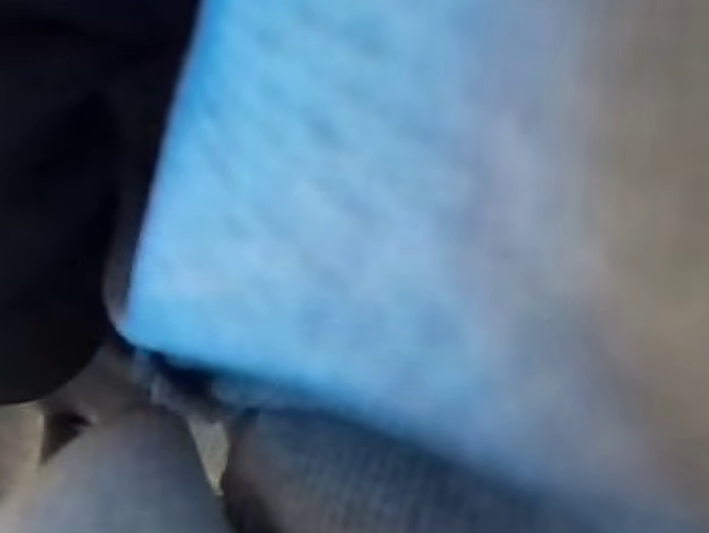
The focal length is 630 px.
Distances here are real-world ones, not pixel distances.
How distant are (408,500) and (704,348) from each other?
0.028 meters

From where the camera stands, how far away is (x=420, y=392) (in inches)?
2.43

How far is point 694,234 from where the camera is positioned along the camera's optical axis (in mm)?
47

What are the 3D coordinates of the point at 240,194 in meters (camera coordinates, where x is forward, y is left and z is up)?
(0.065, 0.012, 0.007)

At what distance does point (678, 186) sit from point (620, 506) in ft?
0.090

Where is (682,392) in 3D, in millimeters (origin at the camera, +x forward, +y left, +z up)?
(52, -24, -10)

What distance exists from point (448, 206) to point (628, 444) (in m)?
0.024

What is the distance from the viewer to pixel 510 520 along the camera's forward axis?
59 mm

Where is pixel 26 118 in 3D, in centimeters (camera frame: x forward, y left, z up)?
(5.7, 3.1, 1.4)

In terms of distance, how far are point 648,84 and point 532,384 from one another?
0.080 ft

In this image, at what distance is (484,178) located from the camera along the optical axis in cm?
5.4

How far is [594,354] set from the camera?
54mm

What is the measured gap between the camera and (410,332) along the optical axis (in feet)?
0.198

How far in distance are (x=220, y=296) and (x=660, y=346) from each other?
0.042 meters

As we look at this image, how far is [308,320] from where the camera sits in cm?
6.5

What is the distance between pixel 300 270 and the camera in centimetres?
6.5

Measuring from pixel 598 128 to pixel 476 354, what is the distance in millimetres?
21

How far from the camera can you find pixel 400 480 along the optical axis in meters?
0.062
